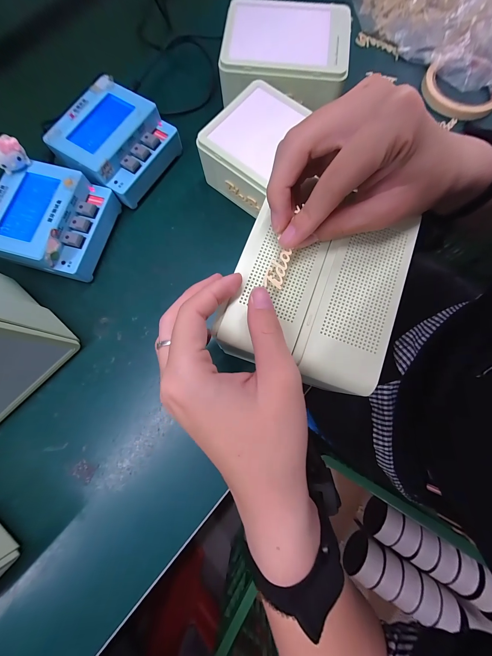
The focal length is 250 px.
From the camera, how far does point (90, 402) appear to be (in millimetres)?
252

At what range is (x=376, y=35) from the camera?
0.342 metres

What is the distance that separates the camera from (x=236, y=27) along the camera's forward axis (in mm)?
314

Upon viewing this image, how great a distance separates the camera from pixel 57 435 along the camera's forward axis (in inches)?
9.56

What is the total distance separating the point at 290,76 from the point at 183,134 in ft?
0.440

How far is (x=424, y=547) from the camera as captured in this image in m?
0.583

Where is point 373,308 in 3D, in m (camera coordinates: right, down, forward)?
(0.082, -0.013, 0.160)

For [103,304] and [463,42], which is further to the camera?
[463,42]

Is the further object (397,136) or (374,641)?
(374,641)

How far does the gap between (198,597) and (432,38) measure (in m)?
1.259

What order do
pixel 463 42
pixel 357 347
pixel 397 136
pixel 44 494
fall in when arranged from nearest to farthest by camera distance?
pixel 397 136 < pixel 357 347 < pixel 44 494 < pixel 463 42

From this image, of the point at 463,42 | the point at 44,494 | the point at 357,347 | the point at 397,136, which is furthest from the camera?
the point at 463,42

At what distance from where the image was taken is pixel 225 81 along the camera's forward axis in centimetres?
28.3

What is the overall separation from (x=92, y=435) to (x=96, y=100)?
1.160ft

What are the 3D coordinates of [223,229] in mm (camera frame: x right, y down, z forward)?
(-27, -117, 296)

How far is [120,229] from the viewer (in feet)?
0.951

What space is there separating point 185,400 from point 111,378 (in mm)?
180

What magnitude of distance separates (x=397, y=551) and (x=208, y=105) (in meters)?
0.970

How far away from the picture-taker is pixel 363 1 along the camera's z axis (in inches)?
13.98

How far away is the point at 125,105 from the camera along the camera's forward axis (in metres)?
0.271

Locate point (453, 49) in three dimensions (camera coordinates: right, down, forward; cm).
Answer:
(25.7, -34.4, 30.8)

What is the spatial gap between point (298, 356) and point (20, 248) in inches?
10.75

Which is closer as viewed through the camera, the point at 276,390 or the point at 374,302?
the point at 276,390
